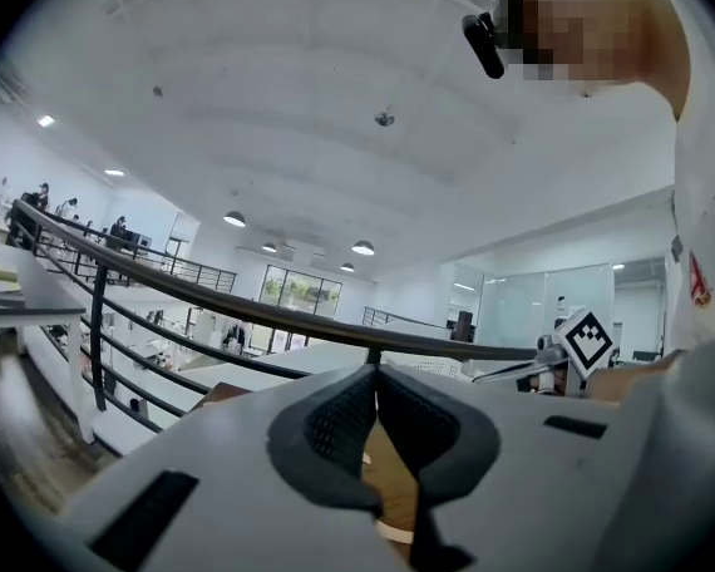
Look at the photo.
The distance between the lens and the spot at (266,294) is 271.7 in.
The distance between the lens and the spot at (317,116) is 90.4 in.
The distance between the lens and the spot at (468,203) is 101.5 in.
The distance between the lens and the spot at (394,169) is 124.5 in.
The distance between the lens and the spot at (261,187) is 174.5 in.
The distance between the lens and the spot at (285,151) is 124.9 in.
